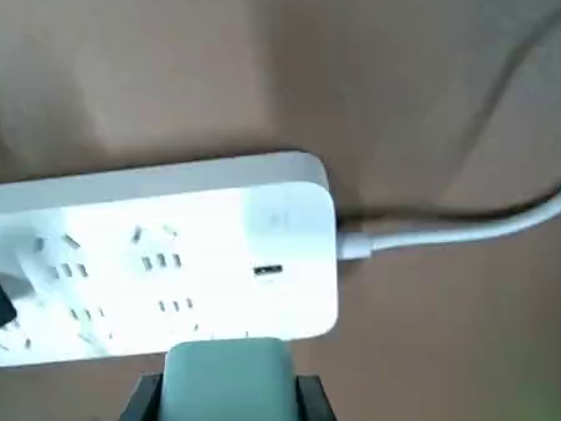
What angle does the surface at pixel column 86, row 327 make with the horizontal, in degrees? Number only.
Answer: 1
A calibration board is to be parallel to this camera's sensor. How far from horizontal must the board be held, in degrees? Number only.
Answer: 33
